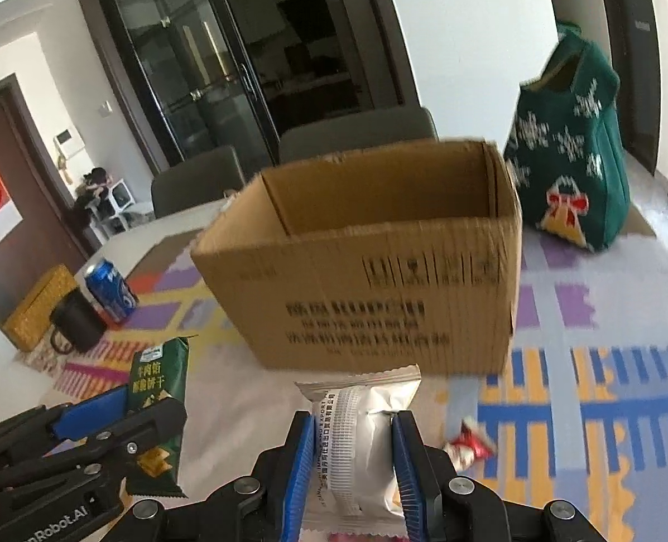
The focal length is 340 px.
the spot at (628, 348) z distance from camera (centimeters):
22.1
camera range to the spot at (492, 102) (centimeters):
115.1
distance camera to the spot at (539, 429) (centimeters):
20.2
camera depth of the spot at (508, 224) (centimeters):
16.4
